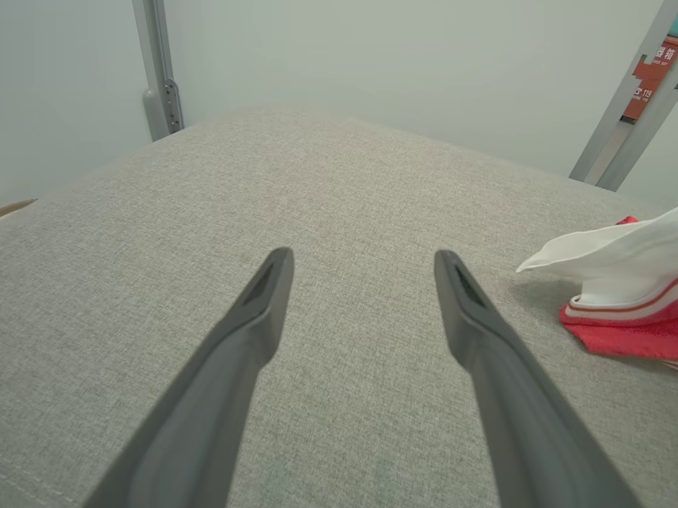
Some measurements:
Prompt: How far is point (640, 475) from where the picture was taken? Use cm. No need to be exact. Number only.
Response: 16

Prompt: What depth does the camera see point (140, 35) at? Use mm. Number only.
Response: 707

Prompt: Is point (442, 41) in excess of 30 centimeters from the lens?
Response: yes

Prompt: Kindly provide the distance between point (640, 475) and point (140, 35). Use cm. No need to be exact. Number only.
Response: 96

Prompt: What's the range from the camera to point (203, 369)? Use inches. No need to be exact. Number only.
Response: 3

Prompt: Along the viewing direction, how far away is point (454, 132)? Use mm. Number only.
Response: 721

